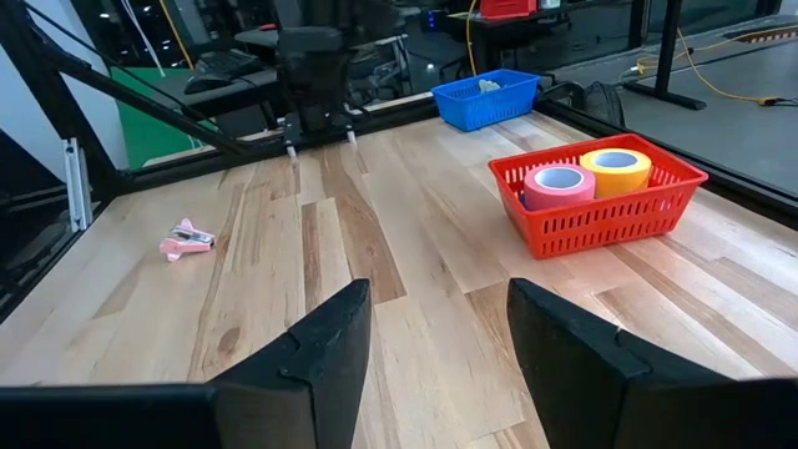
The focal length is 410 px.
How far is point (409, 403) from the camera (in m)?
0.259
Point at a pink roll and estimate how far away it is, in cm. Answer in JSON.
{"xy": [557, 182], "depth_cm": 36.4}
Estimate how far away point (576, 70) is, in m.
3.636
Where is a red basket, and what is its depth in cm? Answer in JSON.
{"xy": [564, 230], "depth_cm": 33.8}
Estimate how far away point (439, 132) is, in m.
0.680
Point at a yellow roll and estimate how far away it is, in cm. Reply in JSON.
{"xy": [619, 166], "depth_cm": 37.4}
